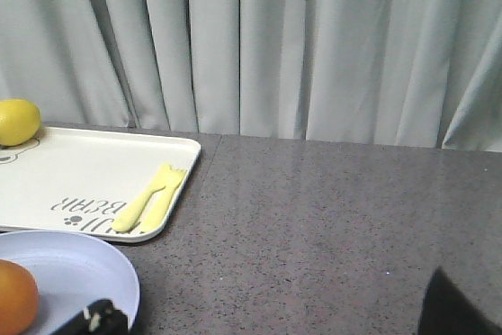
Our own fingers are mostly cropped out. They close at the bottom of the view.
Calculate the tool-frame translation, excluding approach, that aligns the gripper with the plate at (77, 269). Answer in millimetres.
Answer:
The gripper should go 186 millimetres left and 142 millimetres down.
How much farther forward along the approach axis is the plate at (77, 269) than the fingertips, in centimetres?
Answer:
28.9 centimetres in the pointing direction.
